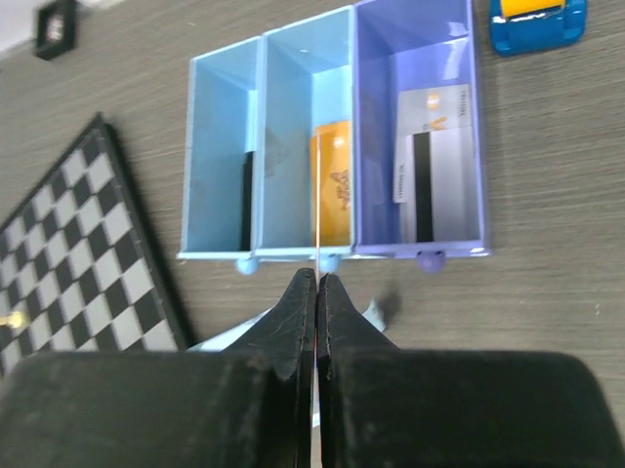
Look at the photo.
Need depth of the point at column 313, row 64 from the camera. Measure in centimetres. Roughly 35.1 centimeters from the viewpoint.
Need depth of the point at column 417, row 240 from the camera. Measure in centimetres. Roughly 30.3 centimeters from the viewpoint.
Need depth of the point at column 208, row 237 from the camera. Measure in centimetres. Roughly 35.5 centimeters from the viewpoint.
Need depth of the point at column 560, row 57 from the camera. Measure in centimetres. Roughly 27.9 centimeters from the viewpoint.
